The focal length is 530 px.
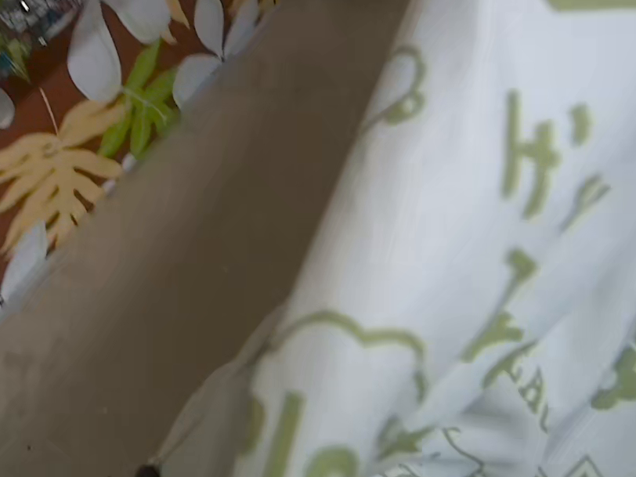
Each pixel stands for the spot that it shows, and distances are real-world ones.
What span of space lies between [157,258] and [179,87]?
12.03 inches

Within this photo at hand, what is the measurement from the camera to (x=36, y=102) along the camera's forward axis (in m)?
0.597

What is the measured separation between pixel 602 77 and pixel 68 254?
0.684m

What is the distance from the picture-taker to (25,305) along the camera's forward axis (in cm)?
61.6

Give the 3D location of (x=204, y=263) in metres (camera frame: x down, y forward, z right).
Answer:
(0.027, 0.601, -0.132)

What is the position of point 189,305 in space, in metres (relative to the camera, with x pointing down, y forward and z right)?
(0.070, 0.573, -0.143)

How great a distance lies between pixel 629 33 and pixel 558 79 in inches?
0.56

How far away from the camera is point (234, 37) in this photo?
860mm

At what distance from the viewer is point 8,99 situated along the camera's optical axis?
0.563 meters

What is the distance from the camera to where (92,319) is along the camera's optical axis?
58.4 cm

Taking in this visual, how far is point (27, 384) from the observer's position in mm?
549

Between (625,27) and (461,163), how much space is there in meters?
0.031

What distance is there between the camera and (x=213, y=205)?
0.650 meters

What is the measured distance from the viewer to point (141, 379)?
53.0 centimetres

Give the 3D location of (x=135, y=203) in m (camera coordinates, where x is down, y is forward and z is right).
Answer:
(-0.044, 0.682, -0.249)

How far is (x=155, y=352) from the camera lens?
1.790 ft
